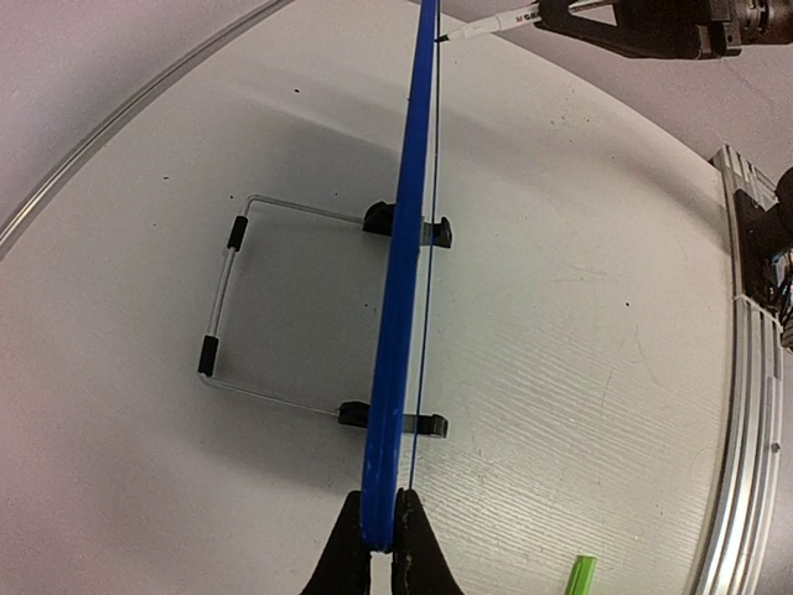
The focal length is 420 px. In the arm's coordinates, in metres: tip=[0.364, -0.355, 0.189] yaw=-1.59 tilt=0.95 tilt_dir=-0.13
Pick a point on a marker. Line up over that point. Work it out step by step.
Marker: pixel (516, 17)
Going straight down, the gripper lands at: (387, 503)
Error right in the picture ≈ 0.066 m
Error up in the picture ≈ 0.215 m
Picture right, in the arm's axes = (cos(yaw), sin(yaw)) = (cos(-1.59), sin(-1.59)) = (-0.019, -1.000)
Picture up, in the arm's axes = (-sin(yaw), cos(yaw)) = (1.000, -0.019)
Move = error right · picture right + error up · picture up = 0.066 · (-0.019, -1.000) + 0.215 · (1.000, -0.019) = (0.214, -0.070) m
Goal = tip + move = (0.364, -0.355) + (0.214, -0.070) = (0.578, -0.425) m
Distance to move = √(0.214² + (-0.070)²) = 0.225 m
Lined up already (within 0.02 m)? 0.225 ≥ 0.02, so no
